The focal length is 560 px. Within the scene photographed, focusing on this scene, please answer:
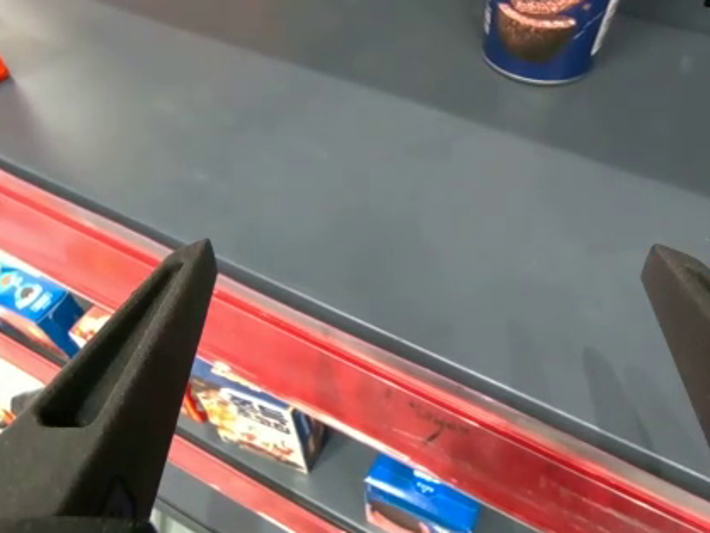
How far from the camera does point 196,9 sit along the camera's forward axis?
1.217ft

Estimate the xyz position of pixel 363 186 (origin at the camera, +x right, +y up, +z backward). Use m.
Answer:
(0.005, 0.038, -0.267)

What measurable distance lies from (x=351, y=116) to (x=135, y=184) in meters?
0.11

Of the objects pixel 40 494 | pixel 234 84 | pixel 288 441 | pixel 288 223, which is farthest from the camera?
pixel 288 441

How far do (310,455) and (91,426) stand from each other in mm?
511

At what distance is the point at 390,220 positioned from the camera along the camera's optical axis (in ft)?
0.83

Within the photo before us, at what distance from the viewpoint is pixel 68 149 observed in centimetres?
29.3

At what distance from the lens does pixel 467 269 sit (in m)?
0.23

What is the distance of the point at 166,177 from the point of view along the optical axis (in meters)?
0.28

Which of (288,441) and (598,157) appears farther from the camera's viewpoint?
(288,441)

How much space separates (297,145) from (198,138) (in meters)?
0.05

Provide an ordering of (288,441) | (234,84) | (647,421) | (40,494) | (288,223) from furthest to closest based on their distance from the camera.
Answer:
(288,441), (234,84), (288,223), (647,421), (40,494)

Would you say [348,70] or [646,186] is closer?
[646,186]

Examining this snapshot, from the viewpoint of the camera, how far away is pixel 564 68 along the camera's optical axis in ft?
1.00

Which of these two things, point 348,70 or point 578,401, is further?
point 348,70

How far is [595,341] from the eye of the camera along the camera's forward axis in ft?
0.69

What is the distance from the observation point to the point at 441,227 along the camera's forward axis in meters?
0.25

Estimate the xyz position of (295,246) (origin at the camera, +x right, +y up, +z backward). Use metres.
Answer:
(-0.026, 0.009, -0.247)

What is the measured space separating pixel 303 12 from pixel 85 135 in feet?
0.52

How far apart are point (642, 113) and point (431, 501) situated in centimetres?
32.8

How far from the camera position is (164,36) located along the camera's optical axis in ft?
1.16

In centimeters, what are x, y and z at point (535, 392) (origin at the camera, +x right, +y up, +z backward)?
(6.7, -4.6, -20.0)
